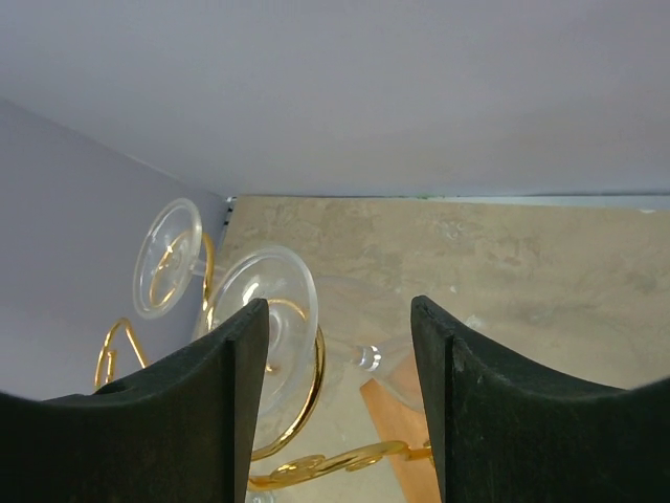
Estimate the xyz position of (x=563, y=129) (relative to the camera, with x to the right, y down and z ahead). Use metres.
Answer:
(0.186, -0.107, 0.341)

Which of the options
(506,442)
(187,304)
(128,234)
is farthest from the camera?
(187,304)

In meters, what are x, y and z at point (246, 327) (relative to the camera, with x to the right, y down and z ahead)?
(-0.027, 0.020, 0.115)

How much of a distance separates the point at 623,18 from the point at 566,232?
0.765ft

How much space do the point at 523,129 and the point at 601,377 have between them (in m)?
0.233

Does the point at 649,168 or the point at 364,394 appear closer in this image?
the point at 649,168

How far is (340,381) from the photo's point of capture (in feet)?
1.813

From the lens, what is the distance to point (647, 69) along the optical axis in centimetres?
25.8

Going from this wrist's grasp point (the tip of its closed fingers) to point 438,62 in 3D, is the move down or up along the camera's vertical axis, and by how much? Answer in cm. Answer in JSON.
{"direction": "up", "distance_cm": 16.1}

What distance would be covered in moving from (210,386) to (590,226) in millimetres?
428

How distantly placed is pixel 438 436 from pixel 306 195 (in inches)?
25.00

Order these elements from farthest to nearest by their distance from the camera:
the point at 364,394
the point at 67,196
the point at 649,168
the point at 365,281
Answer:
the point at 67,196
the point at 365,281
the point at 364,394
the point at 649,168

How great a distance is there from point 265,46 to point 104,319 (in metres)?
0.628

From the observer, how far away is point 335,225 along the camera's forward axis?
0.643 m

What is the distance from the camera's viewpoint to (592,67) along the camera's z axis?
268mm

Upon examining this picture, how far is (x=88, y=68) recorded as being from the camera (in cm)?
45.7

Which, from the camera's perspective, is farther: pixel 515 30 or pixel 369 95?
pixel 369 95

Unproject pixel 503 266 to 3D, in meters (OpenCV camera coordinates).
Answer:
(0.178, 0.011, 0.454)

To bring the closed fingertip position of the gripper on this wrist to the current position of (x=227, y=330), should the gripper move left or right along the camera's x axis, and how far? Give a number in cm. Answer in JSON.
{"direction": "left", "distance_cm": 3.0}

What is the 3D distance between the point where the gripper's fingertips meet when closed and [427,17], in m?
0.214

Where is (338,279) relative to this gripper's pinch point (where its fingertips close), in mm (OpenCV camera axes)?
(-4, 17, 458)

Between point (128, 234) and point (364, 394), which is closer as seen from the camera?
point (364, 394)

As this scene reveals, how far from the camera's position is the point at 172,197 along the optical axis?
0.825 m

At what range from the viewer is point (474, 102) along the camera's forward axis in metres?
0.339

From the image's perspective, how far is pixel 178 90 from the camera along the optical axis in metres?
0.456

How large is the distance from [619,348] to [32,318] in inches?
32.37

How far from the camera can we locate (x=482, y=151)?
1.361ft
